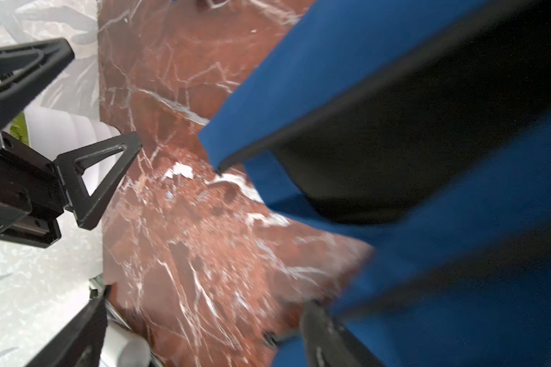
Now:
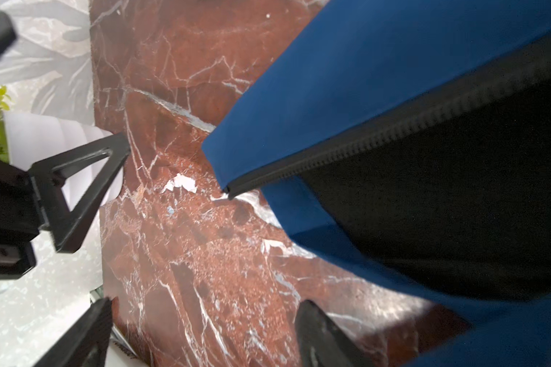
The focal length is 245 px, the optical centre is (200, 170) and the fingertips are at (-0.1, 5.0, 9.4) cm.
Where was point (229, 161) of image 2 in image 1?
[220, 144]
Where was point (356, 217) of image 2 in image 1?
[317, 185]
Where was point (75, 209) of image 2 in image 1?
[95, 192]
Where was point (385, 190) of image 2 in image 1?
[339, 159]
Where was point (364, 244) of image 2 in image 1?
[323, 208]
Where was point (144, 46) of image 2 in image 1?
[148, 51]
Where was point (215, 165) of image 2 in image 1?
[210, 151]
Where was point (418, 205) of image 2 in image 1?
[364, 169]
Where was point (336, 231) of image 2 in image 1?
[302, 200]
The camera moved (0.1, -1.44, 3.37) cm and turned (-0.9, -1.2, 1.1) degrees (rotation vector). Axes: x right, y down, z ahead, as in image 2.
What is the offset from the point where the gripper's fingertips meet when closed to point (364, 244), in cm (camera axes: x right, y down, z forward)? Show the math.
Same point in image 1: (323, 208)
Lens distortion: small
With the camera's turn undone = (323, 208) rotated by (0.9, 1.2, -1.1) degrees = (330, 202)
Shift in y = 202 - 244 = -42 px
Pixels from centre = 202 - 170 = 32 px
Depth = (focal length × move down - pixels from centre × move ahead) / shift = (245 × (-1.44) - 32 × 3.37) / (-42) = (-352.8 - 107.84) / (-42) = -460.64 / (-42) = 11.0 cm
Right of the camera ≈ 7.4 cm
Down from the camera ≈ 3.1 cm
Offset = (right, down, depth) - fingertips = (7.4, 3.1, 11.0) - (-0.1, 5.0, 9.4) = (7.5, -1.9, 1.6) cm
Between the fingers? no
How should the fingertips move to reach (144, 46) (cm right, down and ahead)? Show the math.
Same point in image 1: (148, 51)
Lens distortion: small
With the camera's turn undone = (148, 51) rotated by (0.9, 1.2, -1.1) degrees = (151, 48)
Shift in x = 151 - 144 = 7 px, too small to triangulate
Depth by eye ≈ 25.6 cm
Right of the camera ≈ -5.9 cm
Down from the camera ≈ -12.2 cm
Offset = (right, down, depth) - fingertips = (-5.9, -12.2, 25.6) - (-0.1, 5.0, 9.4) = (-5.8, -17.2, 16.2) cm
Between the fingers? no
